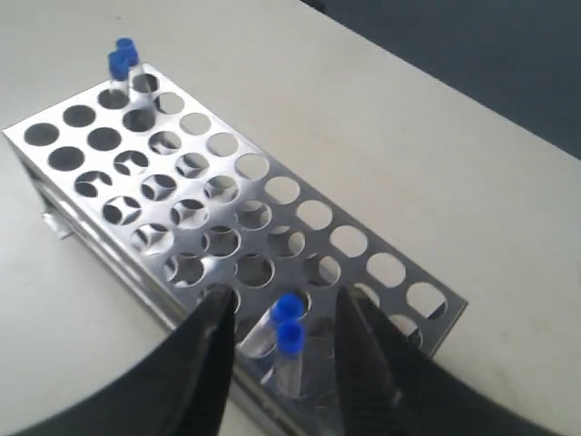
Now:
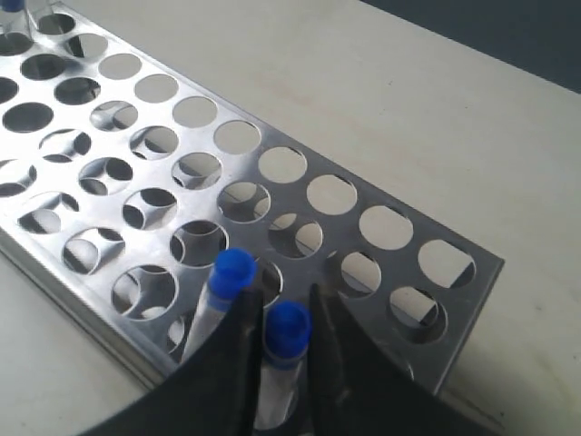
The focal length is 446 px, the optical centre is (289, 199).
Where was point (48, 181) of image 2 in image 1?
[149, 215]
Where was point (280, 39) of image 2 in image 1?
[313, 82]
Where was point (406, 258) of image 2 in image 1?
[398, 294]
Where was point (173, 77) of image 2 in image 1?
[235, 136]
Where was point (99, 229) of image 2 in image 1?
[184, 254]
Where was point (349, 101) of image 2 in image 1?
[368, 144]
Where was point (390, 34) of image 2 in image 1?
[409, 83]
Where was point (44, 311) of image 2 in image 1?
[125, 303]
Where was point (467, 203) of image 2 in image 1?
[458, 242]
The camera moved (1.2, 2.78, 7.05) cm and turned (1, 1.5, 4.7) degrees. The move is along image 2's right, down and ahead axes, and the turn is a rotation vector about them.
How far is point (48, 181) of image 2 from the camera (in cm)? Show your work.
Match in image 1: (149, 215)
Lens distortion: small
With the camera's turn undone = (149, 215) rotated by (-1, -1.5, -4.7) degrees = (138, 235)
Shift in x = 138 − 48 = 90 px
Pixels from centre = 138 − 289 = -151 px
Depth = (focal length × move right − pixels from centre × move ahead) ÷ shift = (446 × 1.2 − (-151) × 7.05) ÷ 90 = (535.2 − (-1064.55)) ÷ 90 = 1599.75 ÷ 90 = 17.8 cm
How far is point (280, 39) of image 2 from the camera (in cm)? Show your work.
Match in image 1: (313, 82)
Lens distortion: small
With the camera's turn undone = (313, 82) rotated by (-1, -1.5, -4.7) degrees = (292, 89)
Shift in y = 89 − 39 = 50 px
Pixels from centre = 89 − 199 = -110 px
Depth = (focal length × move down − pixels from centre × move ahead) ÷ shift = (446 × 2.78 − (-110) × 7.05) ÷ 50 = (1239.88 − (-775.5)) ÷ 50 = 2015.38 ÷ 50 = 40.3 cm
